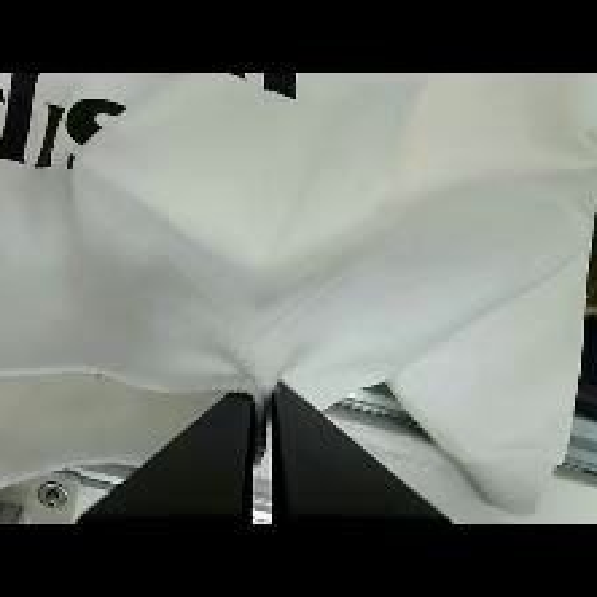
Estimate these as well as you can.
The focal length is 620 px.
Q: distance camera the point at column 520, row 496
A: Somewhere near 43.7 centimeters.
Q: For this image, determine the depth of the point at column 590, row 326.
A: I'd estimate 40.7 centimeters.
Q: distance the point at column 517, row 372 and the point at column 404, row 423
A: Approximately 8.2 centimeters.
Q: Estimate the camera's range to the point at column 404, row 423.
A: Depth: 43.2 centimeters.
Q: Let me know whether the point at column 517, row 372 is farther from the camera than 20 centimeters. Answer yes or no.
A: yes
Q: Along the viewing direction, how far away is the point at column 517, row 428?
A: 42.0 centimeters or so.
